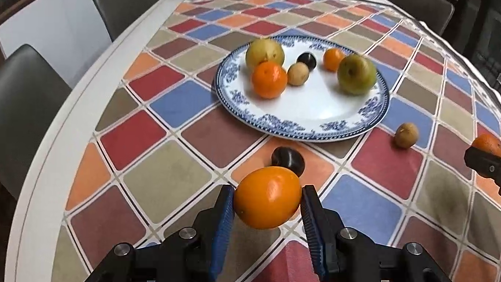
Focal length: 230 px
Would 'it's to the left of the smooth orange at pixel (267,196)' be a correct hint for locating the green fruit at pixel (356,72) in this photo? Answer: no
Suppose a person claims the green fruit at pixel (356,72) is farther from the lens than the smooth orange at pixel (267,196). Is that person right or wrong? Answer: right
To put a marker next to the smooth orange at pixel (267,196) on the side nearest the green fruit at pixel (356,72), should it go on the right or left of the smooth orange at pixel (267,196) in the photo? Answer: right
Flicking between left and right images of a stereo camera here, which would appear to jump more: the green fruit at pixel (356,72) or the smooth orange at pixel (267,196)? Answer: the smooth orange
